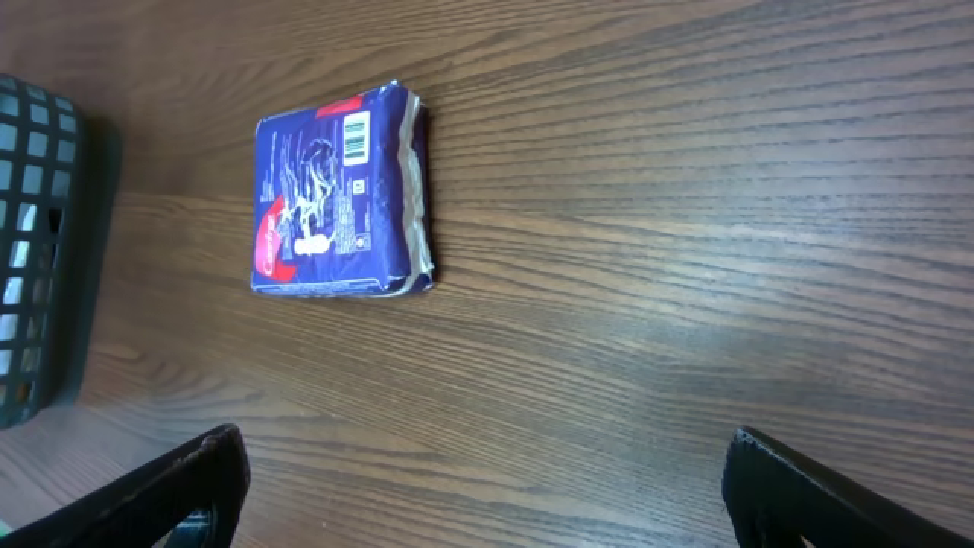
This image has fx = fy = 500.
1. For someone behind the camera facing the same way, is the purple packet at 340,152 on their right-hand side?
No.
2. Which side border of the image, left or right, has more space between it and the purple packet at 340,152?
Right.
3. Nudging the barcode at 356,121 sideways with fingers on its left side in the camera's view: toward the gripper or away from the gripper?
Toward the gripper.
